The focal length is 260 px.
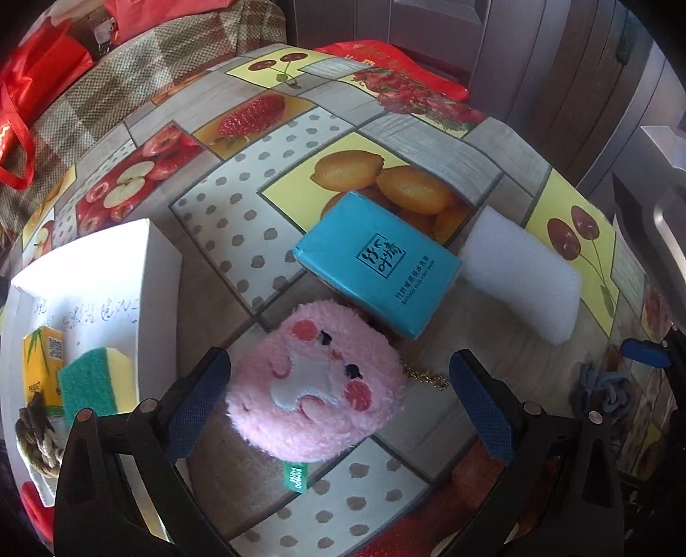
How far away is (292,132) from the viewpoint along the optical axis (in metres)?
0.198

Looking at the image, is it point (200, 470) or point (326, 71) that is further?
point (326, 71)

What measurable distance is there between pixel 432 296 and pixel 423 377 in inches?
1.71

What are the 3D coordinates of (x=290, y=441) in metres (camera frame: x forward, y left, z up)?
(0.084, 0.018, -0.059)

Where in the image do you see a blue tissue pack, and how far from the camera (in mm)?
[377,262], 122 mm

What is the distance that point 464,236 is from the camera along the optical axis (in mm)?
157

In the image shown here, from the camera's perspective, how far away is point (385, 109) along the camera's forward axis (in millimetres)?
210

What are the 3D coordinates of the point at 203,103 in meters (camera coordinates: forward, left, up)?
(0.236, 0.165, 0.215)

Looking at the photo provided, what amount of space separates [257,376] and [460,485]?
0.121 meters

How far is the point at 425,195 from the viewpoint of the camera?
169mm

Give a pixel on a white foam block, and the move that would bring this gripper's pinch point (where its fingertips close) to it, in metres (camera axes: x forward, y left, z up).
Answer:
(521, 268), offset (-0.003, -0.106, 0.042)

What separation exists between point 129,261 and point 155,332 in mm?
70

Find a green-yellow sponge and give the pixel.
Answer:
(97, 381)

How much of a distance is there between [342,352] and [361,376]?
0.011 m

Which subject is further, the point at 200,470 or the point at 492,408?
the point at 200,470

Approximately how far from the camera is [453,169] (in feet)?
0.584

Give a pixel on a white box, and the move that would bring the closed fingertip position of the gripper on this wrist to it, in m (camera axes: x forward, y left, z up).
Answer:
[159, 274], offset (-0.011, 0.097, 0.038)

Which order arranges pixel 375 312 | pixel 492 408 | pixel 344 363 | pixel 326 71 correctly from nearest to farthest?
1. pixel 492 408
2. pixel 344 363
3. pixel 375 312
4. pixel 326 71

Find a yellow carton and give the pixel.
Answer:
(43,364)

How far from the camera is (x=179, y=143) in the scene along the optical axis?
20.5cm

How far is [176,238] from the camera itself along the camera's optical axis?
0.525 feet

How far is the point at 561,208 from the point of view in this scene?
166mm

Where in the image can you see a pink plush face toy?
[315, 384]
